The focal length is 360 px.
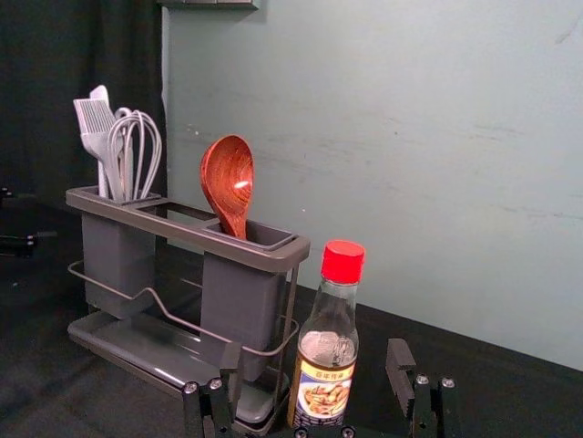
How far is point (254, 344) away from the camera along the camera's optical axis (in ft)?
0.92

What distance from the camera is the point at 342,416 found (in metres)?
0.30

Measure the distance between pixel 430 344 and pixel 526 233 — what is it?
39.6 cm

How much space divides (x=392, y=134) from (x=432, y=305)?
1.282 feet

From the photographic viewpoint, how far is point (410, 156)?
75.4 centimetres

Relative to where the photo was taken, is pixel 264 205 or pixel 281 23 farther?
pixel 264 205

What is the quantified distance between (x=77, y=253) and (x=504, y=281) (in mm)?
810

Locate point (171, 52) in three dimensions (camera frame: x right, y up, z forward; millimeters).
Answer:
(-308, 432, 919)

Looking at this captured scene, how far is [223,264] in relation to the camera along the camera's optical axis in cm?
27.8

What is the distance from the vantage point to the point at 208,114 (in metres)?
0.92

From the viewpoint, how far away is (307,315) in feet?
1.64

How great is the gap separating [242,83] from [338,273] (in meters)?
0.73

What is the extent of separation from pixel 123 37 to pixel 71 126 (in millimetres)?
243

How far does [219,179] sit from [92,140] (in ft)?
0.42

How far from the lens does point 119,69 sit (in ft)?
2.82

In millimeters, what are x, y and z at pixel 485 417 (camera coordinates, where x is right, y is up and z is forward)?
(196, -200, 359)

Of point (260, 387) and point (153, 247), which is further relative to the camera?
point (153, 247)

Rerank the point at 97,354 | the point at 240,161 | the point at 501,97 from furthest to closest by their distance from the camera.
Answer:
the point at 501,97, the point at 97,354, the point at 240,161

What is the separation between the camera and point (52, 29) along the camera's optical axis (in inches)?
29.32

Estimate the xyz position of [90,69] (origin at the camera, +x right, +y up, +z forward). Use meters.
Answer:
(-0.462, 0.346, 0.820)

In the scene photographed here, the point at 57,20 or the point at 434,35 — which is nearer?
the point at 434,35

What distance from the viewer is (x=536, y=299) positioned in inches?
28.36

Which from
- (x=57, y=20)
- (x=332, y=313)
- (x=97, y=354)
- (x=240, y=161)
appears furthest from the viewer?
(x=57, y=20)
